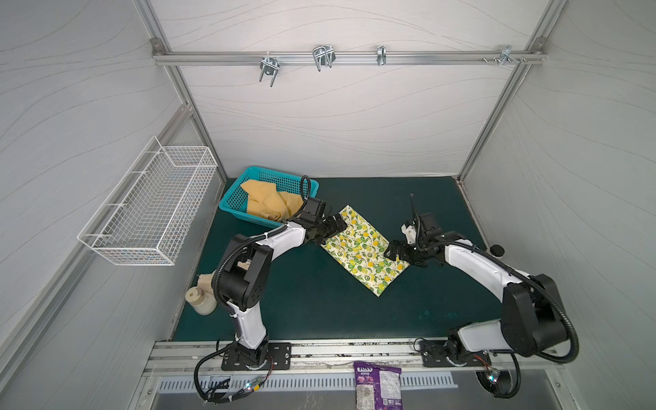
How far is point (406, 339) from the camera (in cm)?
79.7
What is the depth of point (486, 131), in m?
1.056
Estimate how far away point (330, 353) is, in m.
0.768
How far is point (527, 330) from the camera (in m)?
0.434
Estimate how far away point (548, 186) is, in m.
0.784
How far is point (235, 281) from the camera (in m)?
0.492
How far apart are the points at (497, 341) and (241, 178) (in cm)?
102.8
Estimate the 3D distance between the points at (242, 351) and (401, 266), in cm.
58.2
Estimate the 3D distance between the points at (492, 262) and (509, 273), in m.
0.041
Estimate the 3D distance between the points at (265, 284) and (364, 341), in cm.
44.6
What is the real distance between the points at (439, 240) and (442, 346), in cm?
36.9
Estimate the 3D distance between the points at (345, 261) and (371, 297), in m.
0.151
